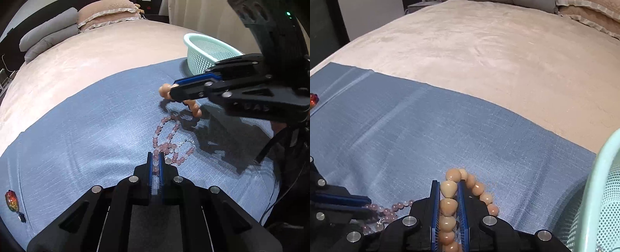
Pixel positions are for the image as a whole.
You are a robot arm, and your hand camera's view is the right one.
| lens-to-point 599,123 distance | 22 centimetres |
| the cloth at pixel 416,137–point 429,157 distance | 3 centimetres |
| the cloth at pixel 416,137 distance from viewpoint | 20 centimetres |
| depth at point 544,116 | 22 centimetres |
| point 575,194–point 544,116 distance | 11 centimetres |
